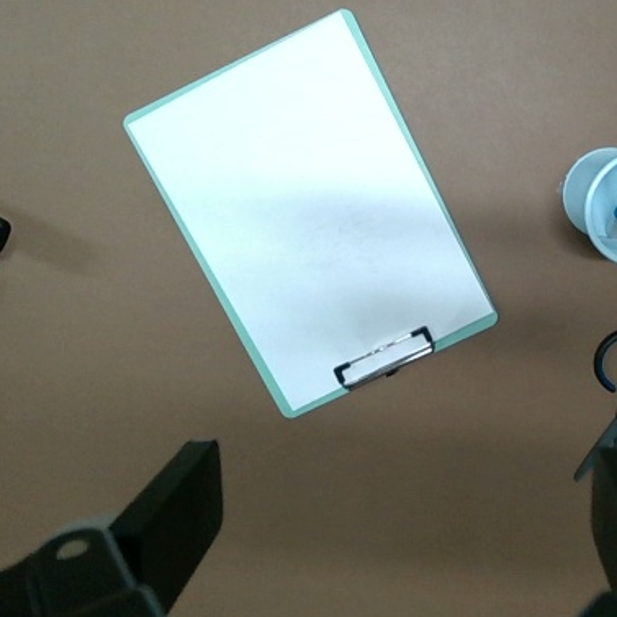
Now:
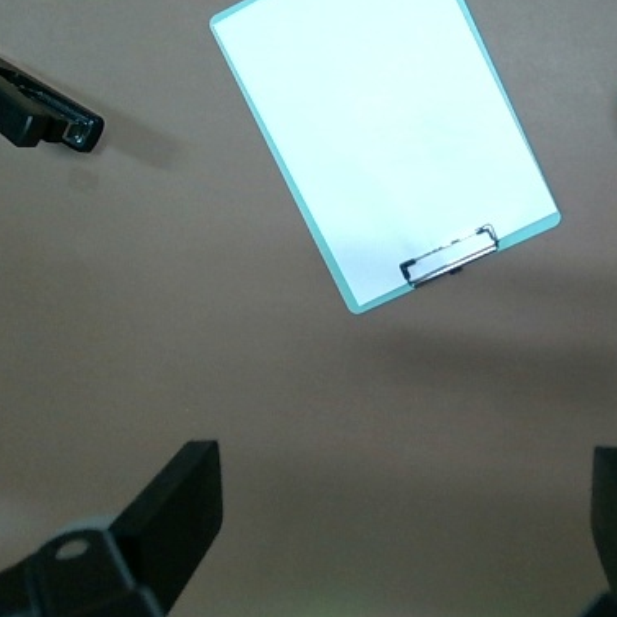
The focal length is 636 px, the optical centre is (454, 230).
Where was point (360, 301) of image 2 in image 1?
[294, 406]
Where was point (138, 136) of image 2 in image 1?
[49, 240]
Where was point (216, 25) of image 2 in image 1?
[131, 125]
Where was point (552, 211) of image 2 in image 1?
[488, 312]
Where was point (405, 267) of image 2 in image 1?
[339, 371]
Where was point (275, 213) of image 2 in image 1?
[201, 318]
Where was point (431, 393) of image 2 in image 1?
[370, 494]
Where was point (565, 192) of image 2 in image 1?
[501, 290]
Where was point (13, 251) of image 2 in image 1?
out of view
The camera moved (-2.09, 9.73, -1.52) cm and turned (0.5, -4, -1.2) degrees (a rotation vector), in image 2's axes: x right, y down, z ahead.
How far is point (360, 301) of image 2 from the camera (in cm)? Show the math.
In image 1: (294, 406)
Lens distortion: small
With the camera's turn undone = (294, 406) rotated by (-0.5, 4, 1.2) degrees = (337, 406)
Shift in y = 406 - 301 = 105 px
Pixels from centre = 406 - 230 = 176 px
Depth = (focal length × move down - pixels from centre × move ahead) / shift = (636 × 9.73 - 176 × (-1.52)) / 105 = (6188.28 - (-267.52)) / 105 = 6455.8 / 105 = 61.5 cm
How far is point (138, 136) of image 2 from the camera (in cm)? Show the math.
In image 1: (49, 240)
Lens distortion: small
With the camera's turn undone = (49, 240) rotated by (-0.5, 4, 1.2) degrees = (109, 237)
Shift in y = 237 - 136 = 101 px
Pixels from centre = 237 - 230 = 7 px
Depth = (focal length × move down - pixels from centre × move ahead) / shift = (636 × 9.73 - 7 × (-1.52)) / 101 = (6188.28 - (-10.64)) / 101 = 6198.92 / 101 = 61.4 cm
